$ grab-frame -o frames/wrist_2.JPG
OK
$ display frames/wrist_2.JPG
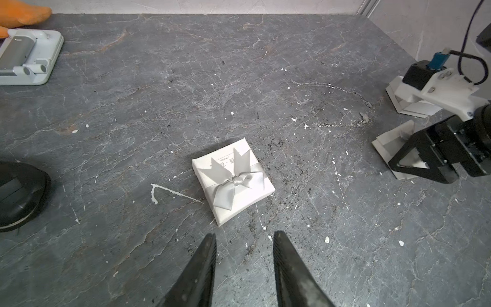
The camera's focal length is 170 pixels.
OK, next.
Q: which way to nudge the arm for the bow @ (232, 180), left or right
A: left
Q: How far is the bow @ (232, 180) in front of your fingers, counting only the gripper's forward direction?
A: 91 mm
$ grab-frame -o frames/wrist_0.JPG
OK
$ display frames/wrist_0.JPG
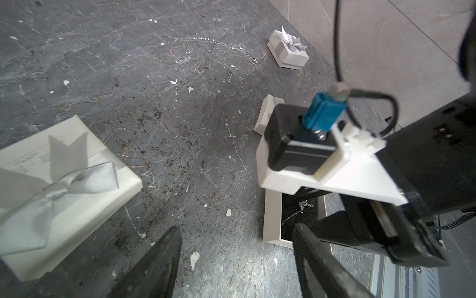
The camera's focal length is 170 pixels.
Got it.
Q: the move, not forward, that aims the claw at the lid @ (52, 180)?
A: 123 mm to the left and 17 mm up
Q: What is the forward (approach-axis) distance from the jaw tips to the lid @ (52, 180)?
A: 25 mm
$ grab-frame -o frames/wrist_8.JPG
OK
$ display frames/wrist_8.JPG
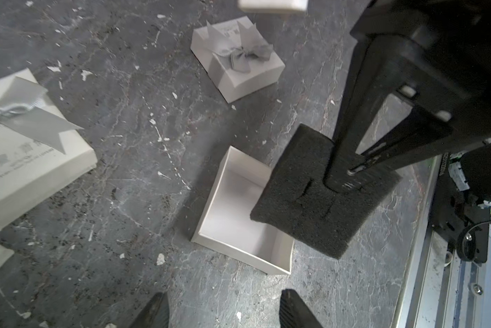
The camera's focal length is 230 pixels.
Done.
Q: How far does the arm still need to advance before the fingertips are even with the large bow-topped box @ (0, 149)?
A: 68 mm
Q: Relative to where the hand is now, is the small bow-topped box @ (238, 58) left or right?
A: right
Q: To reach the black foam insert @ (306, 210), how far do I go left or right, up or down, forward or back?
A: 53 mm to the right, 1 mm up and 62 mm forward
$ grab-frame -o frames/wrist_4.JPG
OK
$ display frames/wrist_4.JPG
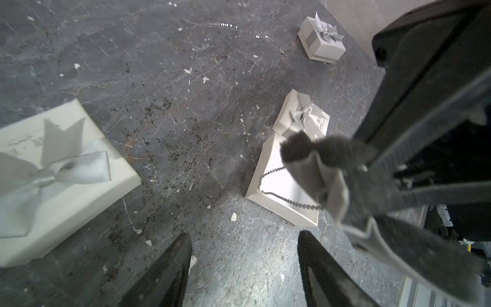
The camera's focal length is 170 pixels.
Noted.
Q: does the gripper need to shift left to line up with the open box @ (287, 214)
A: no
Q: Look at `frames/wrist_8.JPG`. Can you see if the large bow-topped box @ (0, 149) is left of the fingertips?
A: yes
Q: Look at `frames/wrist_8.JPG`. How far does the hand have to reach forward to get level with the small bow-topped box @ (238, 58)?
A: 198 mm
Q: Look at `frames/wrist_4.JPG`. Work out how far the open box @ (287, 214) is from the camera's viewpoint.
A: 185 mm
